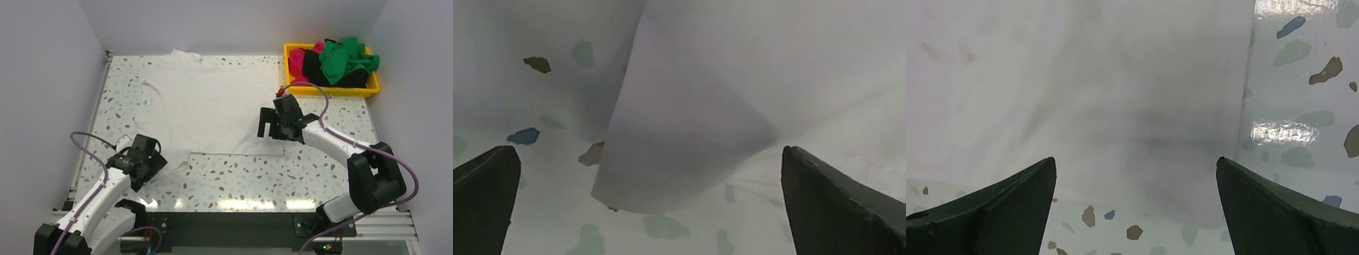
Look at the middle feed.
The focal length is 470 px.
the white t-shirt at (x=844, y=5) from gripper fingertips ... 9cm
